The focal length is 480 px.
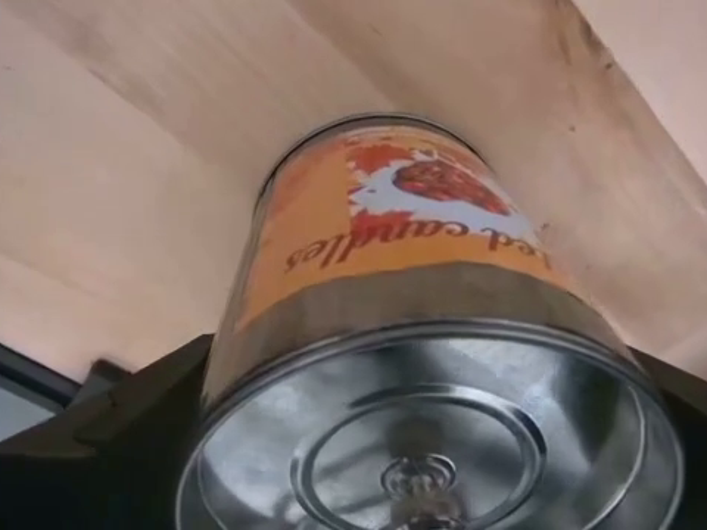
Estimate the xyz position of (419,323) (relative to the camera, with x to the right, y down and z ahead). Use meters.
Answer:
(0.008, 0.007, 0.061)

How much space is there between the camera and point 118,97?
4.72 inches

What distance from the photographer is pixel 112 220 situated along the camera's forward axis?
0.138 metres

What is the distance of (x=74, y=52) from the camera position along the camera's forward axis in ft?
0.374

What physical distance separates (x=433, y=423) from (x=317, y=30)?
0.092 meters

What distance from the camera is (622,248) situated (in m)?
0.147

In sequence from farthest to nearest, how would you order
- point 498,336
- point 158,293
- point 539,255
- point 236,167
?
point 158,293
point 236,167
point 539,255
point 498,336

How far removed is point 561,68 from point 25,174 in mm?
145

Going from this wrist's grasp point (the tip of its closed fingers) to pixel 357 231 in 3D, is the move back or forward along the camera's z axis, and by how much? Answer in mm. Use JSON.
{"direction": "back", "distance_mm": 29}

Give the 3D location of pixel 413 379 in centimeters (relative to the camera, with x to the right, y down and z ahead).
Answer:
(0.8, 1.6, 6.7)

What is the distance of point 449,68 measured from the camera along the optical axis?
0.118m

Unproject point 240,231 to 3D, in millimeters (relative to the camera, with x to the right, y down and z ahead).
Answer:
(-33, -10, 141)

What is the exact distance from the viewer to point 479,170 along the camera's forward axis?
112 mm

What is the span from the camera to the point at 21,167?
0.129m

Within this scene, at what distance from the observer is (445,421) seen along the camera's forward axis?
0.072 m

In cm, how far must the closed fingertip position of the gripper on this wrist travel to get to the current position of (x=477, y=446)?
3.7

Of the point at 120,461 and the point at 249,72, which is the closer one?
the point at 120,461

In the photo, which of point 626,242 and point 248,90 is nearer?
point 248,90

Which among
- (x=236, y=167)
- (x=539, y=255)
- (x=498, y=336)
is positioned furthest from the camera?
(x=236, y=167)

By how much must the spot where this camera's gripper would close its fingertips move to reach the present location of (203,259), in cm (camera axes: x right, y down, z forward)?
(-5.6, -2.1, 3.7)

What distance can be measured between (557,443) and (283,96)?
0.323ft

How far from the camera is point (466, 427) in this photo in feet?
0.238

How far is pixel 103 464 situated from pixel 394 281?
0.045m

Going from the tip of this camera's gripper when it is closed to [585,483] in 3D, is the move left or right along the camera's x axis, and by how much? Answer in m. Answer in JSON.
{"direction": "right", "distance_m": 0.029}

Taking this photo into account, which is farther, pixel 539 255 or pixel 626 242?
pixel 626 242

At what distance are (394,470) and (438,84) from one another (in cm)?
9.1
